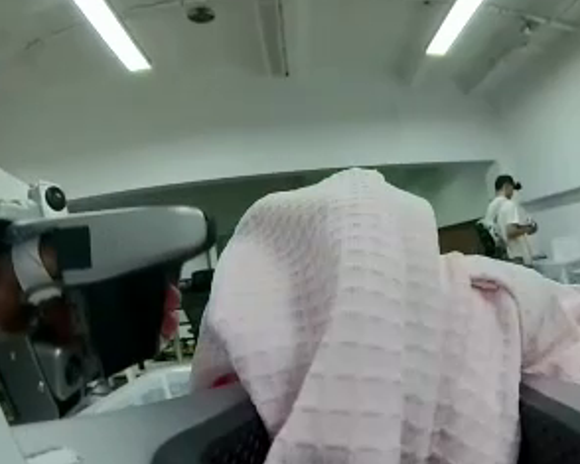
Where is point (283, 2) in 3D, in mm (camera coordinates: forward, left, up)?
(2289, 194, 1959)

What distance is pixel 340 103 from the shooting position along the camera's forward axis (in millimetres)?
3318

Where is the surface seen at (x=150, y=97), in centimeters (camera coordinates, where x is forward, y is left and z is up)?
(343.9, 169.9, 150.8)

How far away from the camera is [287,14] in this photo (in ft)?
7.957

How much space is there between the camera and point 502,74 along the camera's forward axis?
8.764ft

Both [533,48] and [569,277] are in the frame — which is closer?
[569,277]

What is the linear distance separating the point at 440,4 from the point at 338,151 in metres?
1.866

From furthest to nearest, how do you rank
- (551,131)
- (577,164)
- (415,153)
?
(415,153), (551,131), (577,164)

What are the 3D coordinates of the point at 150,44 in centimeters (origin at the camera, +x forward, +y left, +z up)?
(293.7, 158.3, 189.2)

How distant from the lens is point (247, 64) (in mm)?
3359

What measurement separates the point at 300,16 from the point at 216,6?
794 mm

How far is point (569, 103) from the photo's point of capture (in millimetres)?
1888

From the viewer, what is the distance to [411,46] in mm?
2811

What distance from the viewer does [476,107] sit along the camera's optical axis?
10.441 feet

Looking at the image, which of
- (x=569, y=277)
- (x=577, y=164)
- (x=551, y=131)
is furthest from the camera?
(x=551, y=131)

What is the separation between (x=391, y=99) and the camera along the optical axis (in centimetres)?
327.6

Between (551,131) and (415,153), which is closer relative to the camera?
(551,131)

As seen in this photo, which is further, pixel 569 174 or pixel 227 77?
pixel 227 77

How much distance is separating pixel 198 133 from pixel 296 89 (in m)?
1.208

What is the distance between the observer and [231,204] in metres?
4.889

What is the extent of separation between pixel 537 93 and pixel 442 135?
1.247m

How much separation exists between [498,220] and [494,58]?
1.962 meters

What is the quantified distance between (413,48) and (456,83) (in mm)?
905
